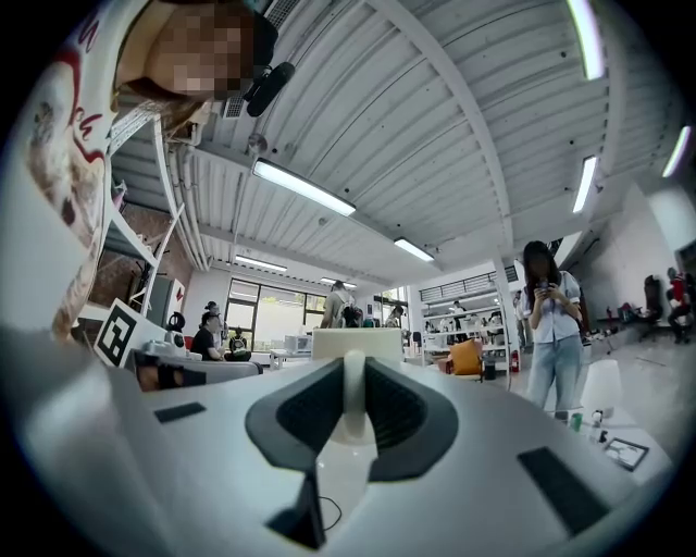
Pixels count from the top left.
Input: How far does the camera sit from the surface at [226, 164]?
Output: It's roughly 1.42 meters from the lens.
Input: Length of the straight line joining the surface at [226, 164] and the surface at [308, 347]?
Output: I'd say 2.83 meters.
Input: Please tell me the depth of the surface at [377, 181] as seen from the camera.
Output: Close to 1.97 meters.
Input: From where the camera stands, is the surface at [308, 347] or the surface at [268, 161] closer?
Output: That's the surface at [268, 161].
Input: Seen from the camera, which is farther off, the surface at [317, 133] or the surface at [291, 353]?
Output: The surface at [291, 353] sits farther back.
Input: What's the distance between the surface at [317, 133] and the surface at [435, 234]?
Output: 2.75 meters
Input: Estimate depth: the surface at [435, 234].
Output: The surface at [435, 234] sits about 3.10 meters away.
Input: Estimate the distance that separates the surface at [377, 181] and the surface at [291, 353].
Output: They're about 2.67 meters apart.
